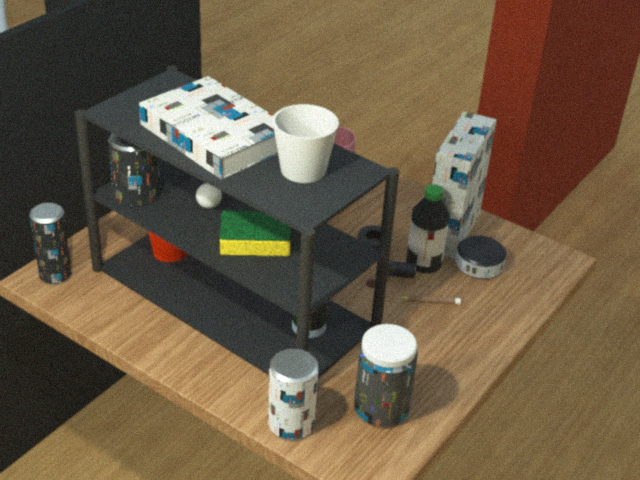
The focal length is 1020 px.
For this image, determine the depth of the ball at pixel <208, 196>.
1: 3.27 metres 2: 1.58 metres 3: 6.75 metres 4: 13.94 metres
2
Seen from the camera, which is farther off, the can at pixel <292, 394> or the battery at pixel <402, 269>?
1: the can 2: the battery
2
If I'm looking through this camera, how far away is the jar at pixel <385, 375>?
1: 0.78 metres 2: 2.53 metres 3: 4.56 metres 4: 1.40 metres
4
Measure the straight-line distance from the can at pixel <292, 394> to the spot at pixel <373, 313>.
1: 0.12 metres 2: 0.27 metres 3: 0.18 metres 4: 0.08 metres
2
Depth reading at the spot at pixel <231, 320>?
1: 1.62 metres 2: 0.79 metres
1
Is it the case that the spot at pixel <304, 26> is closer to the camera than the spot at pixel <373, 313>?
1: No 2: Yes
1
